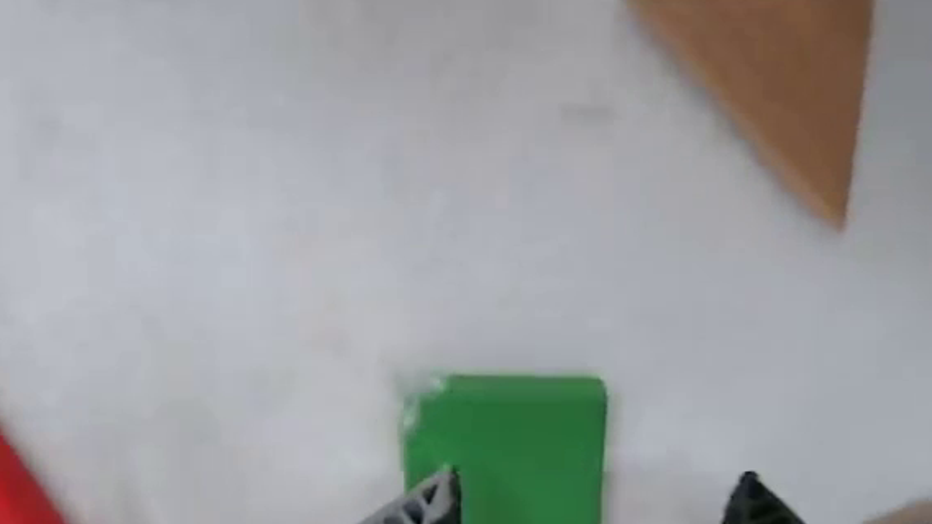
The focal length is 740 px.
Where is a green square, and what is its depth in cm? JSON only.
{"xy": [509, 465], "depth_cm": 13.5}
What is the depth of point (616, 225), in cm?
12.1
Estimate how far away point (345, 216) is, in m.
0.12
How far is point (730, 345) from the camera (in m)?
0.13
